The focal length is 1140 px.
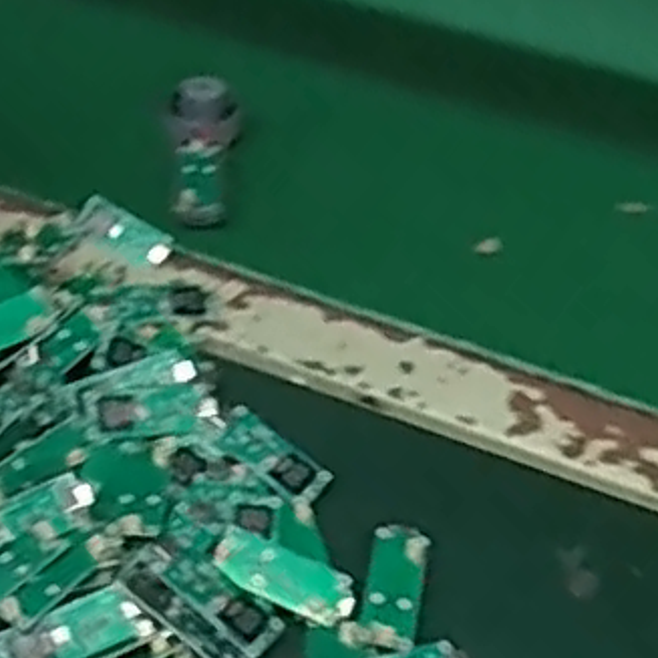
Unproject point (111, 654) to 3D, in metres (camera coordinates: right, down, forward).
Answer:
(-0.072, 0.107, 0.381)

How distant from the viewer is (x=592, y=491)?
18.08 inches

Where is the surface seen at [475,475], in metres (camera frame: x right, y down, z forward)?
(0.058, 0.058, 0.461)

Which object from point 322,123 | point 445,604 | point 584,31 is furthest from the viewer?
point 584,31

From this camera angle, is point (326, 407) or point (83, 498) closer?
point (83, 498)

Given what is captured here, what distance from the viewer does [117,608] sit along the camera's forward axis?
389 mm

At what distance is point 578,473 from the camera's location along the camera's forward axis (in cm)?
46.4

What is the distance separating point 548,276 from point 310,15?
197 mm

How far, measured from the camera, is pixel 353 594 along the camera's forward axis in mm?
416

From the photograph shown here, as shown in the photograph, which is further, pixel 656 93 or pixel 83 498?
pixel 656 93

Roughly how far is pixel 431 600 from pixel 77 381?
0.535 feet

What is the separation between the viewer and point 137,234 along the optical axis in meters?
0.532

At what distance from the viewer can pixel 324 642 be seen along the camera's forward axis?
0.404m

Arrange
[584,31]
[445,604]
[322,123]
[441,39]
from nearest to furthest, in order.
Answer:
[445,604]
[322,123]
[441,39]
[584,31]

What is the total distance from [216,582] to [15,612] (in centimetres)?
7.0

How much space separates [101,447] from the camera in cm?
44.4

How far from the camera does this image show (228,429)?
1.494 feet

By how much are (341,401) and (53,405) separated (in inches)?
4.67

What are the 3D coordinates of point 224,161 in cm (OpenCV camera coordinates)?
(-5.4, -8.6, 58.0)

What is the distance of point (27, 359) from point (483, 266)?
0.278 meters

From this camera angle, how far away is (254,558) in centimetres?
41.8

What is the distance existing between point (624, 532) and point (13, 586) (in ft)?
0.747

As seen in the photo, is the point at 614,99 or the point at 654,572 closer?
the point at 654,572
